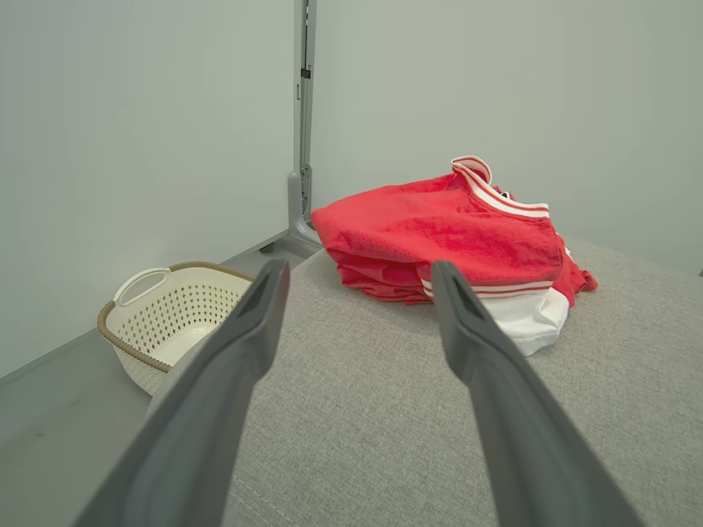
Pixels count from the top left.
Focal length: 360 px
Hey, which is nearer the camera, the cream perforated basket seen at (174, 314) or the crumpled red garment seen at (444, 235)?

the crumpled red garment

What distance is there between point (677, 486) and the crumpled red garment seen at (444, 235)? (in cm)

22 cm

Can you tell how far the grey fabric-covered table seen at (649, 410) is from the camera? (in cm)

25 cm

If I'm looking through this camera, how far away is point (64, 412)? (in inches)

22 in

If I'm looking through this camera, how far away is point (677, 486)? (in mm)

205 mm

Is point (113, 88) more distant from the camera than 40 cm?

yes

